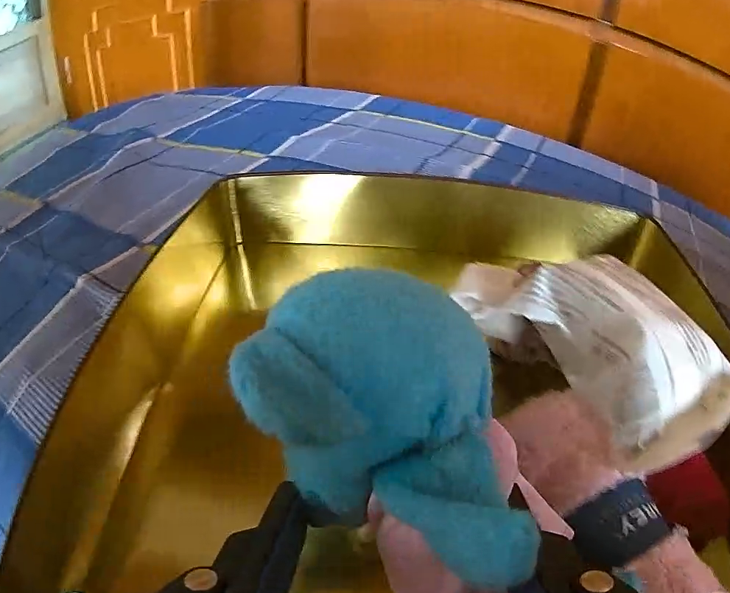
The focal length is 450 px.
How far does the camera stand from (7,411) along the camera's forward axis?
0.601ft

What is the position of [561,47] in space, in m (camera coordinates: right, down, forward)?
(0.211, -0.292, 0.421)

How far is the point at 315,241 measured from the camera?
0.287 metres

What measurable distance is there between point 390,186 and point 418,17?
0.360 meters

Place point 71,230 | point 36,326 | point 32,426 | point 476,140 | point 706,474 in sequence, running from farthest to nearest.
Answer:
1. point 476,140
2. point 71,230
3. point 36,326
4. point 32,426
5. point 706,474

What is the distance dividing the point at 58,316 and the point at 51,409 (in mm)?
75

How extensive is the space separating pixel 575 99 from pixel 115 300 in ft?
1.624

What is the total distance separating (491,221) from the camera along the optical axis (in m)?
0.267

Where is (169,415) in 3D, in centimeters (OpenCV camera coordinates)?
(-9.1, 5.1, 18.9)

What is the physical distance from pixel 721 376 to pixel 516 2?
0.464 metres

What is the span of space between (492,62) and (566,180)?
196 millimetres

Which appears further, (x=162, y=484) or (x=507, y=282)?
(x=507, y=282)

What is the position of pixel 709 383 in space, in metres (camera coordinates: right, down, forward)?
(0.130, 0.028, 0.133)

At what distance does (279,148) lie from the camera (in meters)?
0.416

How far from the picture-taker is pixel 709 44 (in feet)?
1.054

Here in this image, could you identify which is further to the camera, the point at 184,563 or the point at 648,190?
the point at 648,190

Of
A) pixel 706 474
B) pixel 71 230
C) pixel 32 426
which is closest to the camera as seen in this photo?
pixel 706 474

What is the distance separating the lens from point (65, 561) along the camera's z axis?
0.116 m

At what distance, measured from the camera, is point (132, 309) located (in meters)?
0.180

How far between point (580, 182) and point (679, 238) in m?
0.107

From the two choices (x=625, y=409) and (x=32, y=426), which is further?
(x=32, y=426)

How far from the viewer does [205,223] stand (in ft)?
0.810

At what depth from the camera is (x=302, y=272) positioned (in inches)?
10.63
